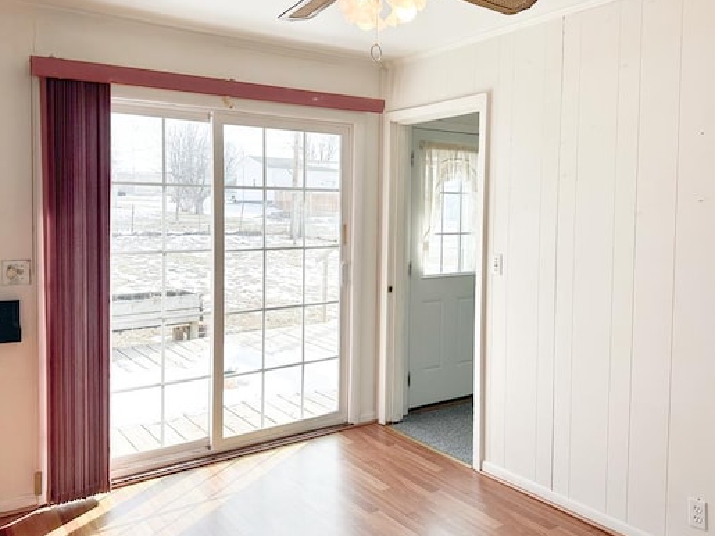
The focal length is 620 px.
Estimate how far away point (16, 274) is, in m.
2.906
